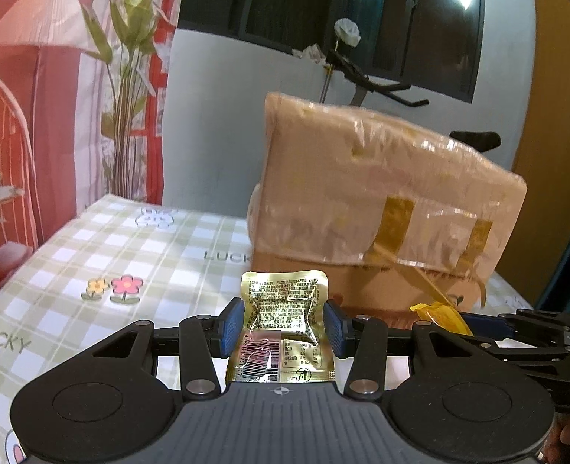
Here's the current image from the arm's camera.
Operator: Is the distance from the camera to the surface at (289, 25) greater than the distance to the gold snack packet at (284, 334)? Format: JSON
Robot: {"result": true}
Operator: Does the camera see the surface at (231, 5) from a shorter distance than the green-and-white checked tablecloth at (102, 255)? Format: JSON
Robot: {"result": false}
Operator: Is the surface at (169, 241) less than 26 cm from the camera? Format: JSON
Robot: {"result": false}
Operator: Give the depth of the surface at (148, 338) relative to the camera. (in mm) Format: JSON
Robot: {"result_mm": 78}
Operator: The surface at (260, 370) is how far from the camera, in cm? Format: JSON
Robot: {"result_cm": 11.6}
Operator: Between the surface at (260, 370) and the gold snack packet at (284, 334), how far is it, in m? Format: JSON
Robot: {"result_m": 0.024}
